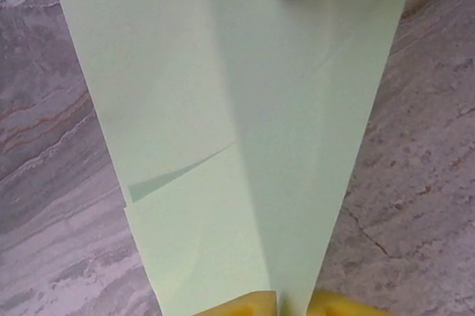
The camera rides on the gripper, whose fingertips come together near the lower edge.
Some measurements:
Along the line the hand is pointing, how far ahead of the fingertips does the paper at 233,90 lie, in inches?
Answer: 1.9
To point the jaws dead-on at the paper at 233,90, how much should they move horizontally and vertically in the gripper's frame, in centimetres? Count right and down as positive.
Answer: (-1.4, -3.1)
